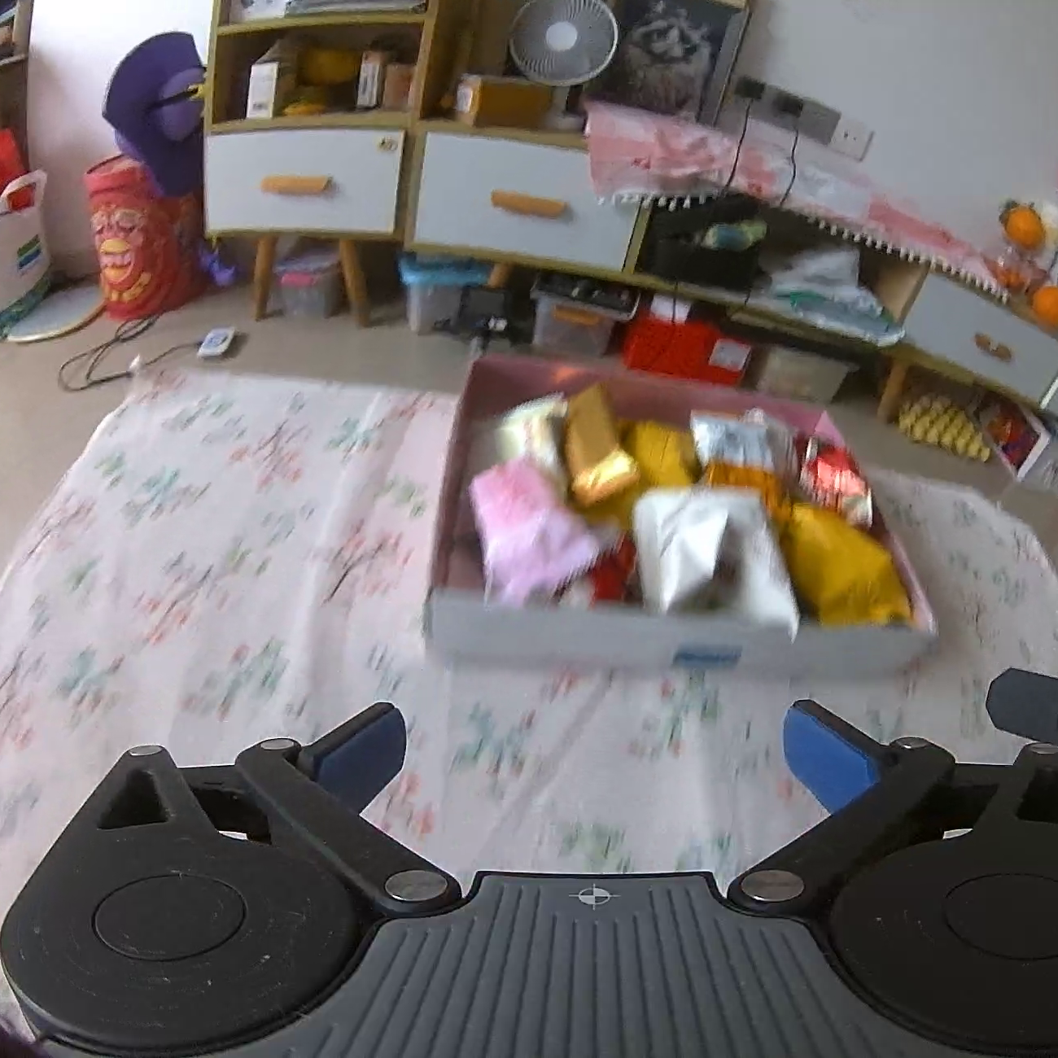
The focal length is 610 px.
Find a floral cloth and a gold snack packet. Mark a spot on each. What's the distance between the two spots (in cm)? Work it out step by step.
Floral cloth: at (221, 582), depth ≈ 26.0 cm
Gold snack packet: at (601, 468), depth ≈ 30.0 cm
Difference across the image ≈ 19.7 cm
Depth difference = 30.0 − 26.0 = 4.0 cm
Straight-line distance = √(difference across the image² + depth difference²) = √(19.7² + 4.0²) = 20.1 cm
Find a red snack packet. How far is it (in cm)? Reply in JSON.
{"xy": [832, 479], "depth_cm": 31.9}
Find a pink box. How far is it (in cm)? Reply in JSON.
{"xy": [465, 626], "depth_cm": 24.4}
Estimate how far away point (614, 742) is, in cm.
25.5
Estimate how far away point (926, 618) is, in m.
0.283
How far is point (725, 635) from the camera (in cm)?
25.6
